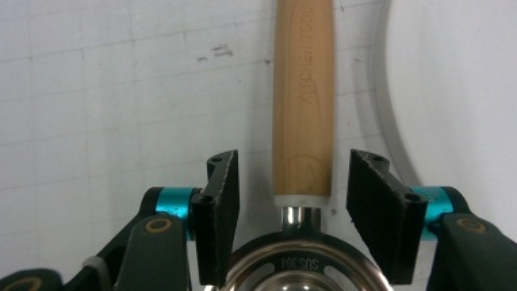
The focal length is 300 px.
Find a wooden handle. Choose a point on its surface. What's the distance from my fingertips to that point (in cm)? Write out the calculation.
Where the fingertips would meet: pixel (286, 179), depth ≈ 11.2 cm
Wooden handle: pixel (302, 153), depth ≈ 10.0 cm
Ahead = object depth - fingertip depth = 10.0 - 11.2 = -1.2 cm
Right of the fingertips ≈ 0.4 cm
Down from the fingertips ≈ -0.9 cm
Straight-line distance = √(ahead² + right² + down²) = √((-1.2)² + 0.4² + (-0.9)²) = 1.6 cm
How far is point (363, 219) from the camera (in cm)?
8.6
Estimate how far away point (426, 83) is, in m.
0.109
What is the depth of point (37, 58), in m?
0.134
